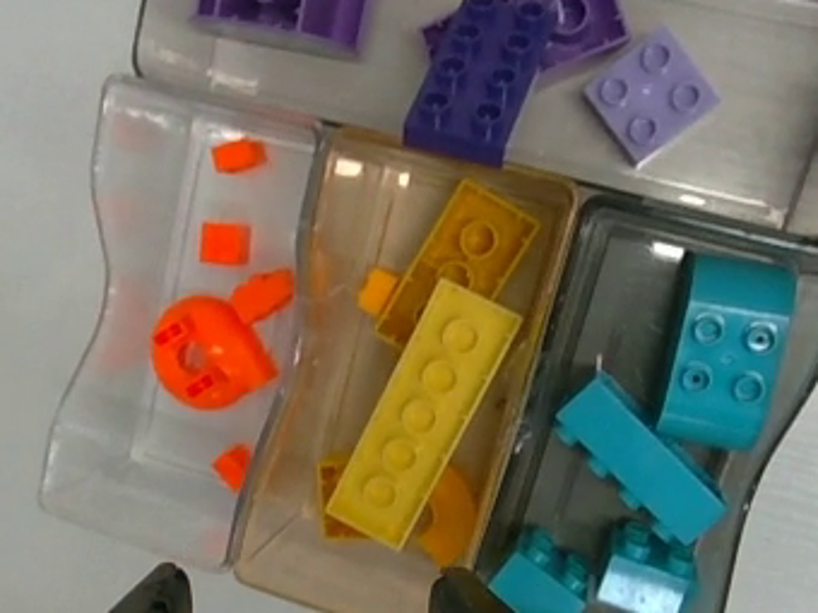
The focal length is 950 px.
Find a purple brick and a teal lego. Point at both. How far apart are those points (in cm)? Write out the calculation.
Purple brick: at (653, 92), depth: about 30.6 cm
Teal lego: at (737, 304), depth: about 29.7 cm
Offset in the image plane: about 7.4 cm
Depth offset = 30.6 - 29.7 = 0.9 cm
Distance = sqrt(offset in the image plane^2 + depth offset^2) = sqrt(7.4^2 + 0.9^2) = 7.5 cm
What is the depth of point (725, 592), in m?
0.302
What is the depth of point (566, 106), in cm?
33.4
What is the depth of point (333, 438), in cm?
38.2
